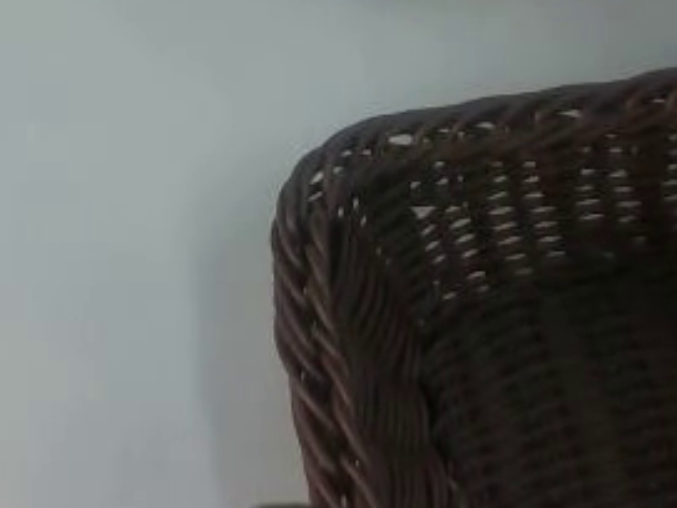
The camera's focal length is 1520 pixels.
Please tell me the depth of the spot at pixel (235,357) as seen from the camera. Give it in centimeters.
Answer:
Approx. 43.3 cm
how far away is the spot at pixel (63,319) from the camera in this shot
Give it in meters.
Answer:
Approx. 0.438 m
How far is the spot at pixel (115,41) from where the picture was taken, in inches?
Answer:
Approx. 18.8 in
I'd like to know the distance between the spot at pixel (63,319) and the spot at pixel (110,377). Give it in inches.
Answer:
Approx. 0.9 in
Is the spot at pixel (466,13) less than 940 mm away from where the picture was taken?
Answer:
Yep
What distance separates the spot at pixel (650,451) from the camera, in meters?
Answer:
Approx. 0.407 m
